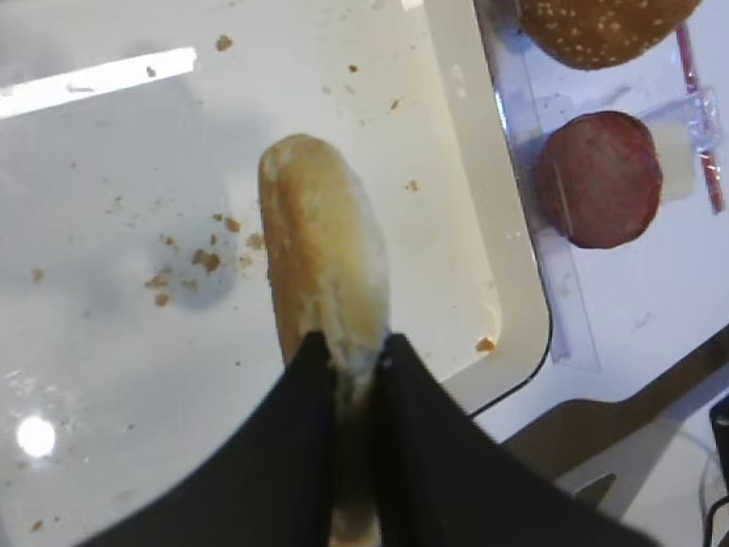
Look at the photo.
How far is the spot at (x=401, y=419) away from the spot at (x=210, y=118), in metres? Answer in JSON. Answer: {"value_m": 0.193}
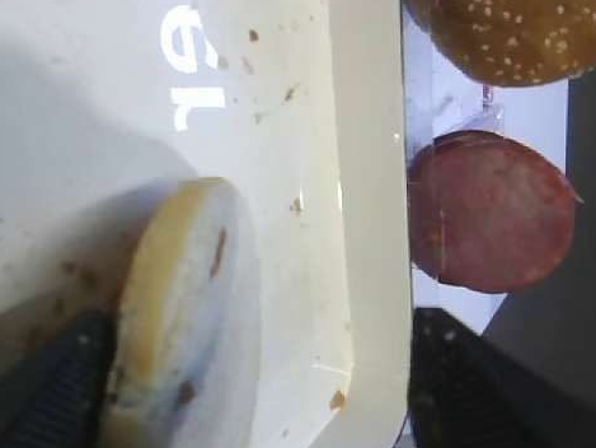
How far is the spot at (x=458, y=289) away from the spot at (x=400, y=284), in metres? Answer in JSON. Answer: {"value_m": 0.155}
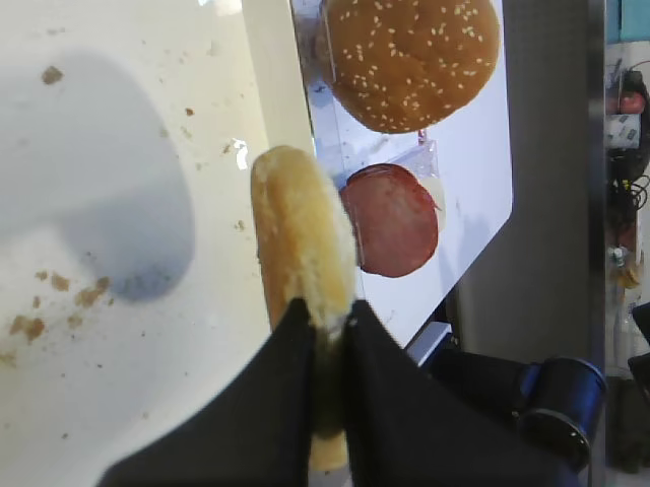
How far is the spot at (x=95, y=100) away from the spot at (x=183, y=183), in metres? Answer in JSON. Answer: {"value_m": 0.050}
